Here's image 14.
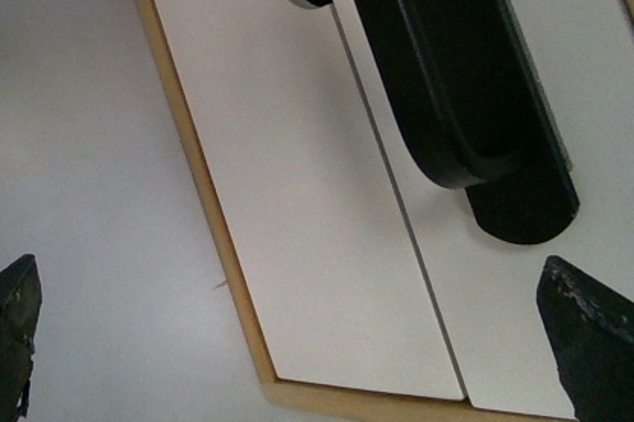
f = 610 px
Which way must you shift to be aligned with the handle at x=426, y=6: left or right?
Right
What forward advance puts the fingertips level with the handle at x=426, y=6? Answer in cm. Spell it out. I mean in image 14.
Seven centimetres
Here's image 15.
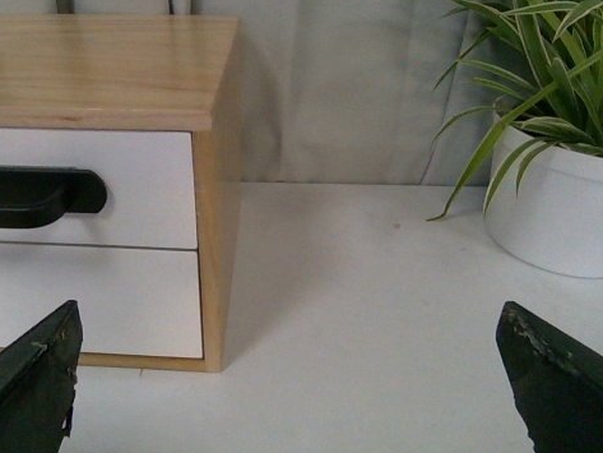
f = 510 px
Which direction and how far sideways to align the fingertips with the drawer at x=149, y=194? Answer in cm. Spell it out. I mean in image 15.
Left: six centimetres
